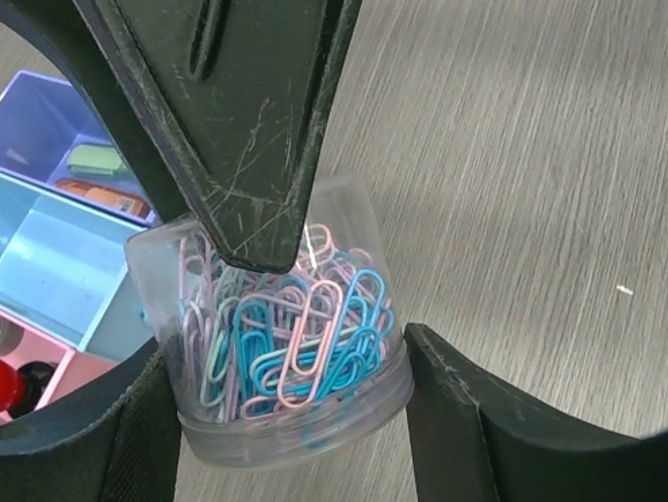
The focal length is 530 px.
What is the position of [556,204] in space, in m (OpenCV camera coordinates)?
(0.135, -0.028, 0.327)

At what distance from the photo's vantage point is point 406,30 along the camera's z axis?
1.310 ft

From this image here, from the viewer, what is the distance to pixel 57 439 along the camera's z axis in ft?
0.23

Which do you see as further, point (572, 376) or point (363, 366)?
point (572, 376)

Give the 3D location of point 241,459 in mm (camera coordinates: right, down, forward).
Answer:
(-19, 42, 106)

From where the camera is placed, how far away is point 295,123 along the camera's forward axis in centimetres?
9.5

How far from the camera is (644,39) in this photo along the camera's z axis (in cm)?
35.8

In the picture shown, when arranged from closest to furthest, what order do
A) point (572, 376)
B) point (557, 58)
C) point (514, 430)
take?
point (514, 430) → point (572, 376) → point (557, 58)

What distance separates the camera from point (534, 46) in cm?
37.2

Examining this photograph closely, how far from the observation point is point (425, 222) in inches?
13.36

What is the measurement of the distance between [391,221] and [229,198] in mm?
259

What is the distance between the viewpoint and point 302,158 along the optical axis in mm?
96

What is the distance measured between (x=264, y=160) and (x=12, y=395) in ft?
0.91

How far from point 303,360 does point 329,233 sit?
2.7 centimetres

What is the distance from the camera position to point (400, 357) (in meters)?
0.12

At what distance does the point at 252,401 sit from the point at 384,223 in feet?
0.81

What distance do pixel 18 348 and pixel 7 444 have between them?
1.142 feet

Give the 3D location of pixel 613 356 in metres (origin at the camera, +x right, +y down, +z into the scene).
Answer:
(0.151, 0.057, 0.289)

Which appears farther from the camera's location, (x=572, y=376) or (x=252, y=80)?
(x=572, y=376)

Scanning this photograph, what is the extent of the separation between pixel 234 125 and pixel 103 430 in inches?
2.09

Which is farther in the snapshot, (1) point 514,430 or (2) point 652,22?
(2) point 652,22

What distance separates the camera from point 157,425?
99mm

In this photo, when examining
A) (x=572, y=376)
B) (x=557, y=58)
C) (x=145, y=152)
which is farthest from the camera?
(x=557, y=58)
